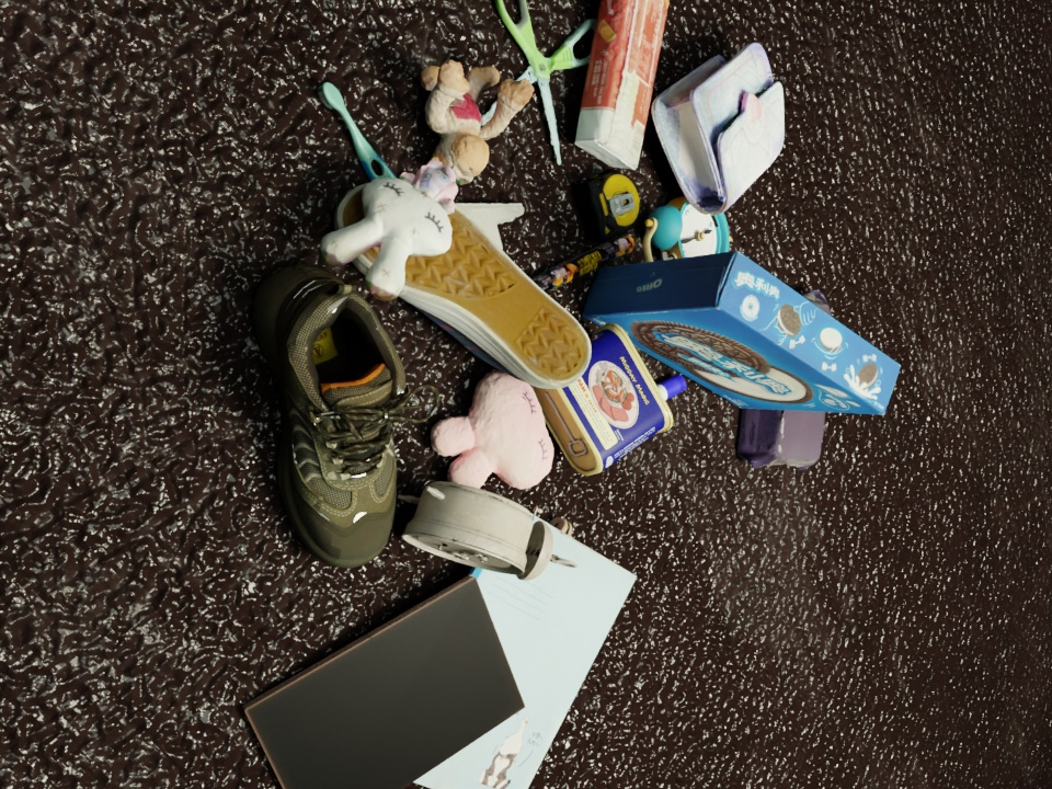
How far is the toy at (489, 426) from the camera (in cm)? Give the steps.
Edges: (430, 444), (554, 445)
Physical size ≈ 10.7 cm
Size in the image = √((554 − 430)² + (445 − 444)²) = 124 px
Focal length ≈ 1010 px
Distance = focal length × physical size / size in the image = 1010 × 10.7 / 124 = 87.2 cm
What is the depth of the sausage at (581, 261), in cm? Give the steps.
Edges: (539, 285), (639, 239)
Physical size ≈ 10.3 cm
Size in the image = √((639 − 539)² + (285 − 239)²) = 110 px
Distance = focal length × physical size / size in the image = 1010 × 10.3 / 110 = 94.6 cm
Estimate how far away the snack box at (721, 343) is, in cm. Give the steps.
Edges: (619, 265), (881, 415)
Physical size ≈ 28.5 cm
Size in the image = √((881 − 619)² + (415 − 265)²) = 302 px
Distance = focal length × physical size / size in the image = 1010 × 28.5 / 302 = 95.3 cm
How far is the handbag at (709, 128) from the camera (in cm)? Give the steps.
Edges: (697, 67), (754, 183)
Physical size ≈ 12.9 cm
Size in the image = √((754 − 697)² + (183 − 67)²) = 129 px
Distance = focal length × physical size / size in the image = 1010 × 12.9 / 129 = 101.0 cm
